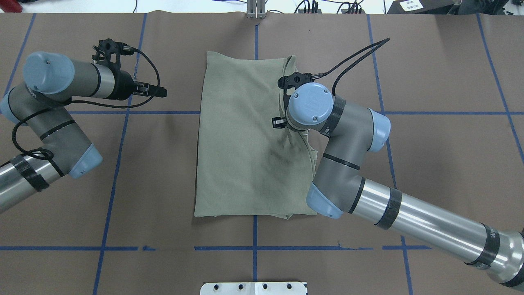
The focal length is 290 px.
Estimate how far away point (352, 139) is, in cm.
53.1
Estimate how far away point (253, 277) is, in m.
0.73
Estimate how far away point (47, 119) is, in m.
0.58
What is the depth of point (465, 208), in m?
0.80
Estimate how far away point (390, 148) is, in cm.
86.0
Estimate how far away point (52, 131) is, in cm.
58.6
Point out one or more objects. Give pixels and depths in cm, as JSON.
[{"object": "red bottle", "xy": [7, 6], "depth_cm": 111.8}, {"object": "aluminium frame post", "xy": [256, 9], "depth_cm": 98.6}]
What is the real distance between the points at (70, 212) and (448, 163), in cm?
109.1
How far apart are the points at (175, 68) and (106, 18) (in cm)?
34.3
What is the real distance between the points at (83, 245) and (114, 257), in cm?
9.3
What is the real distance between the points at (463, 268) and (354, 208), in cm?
45.8
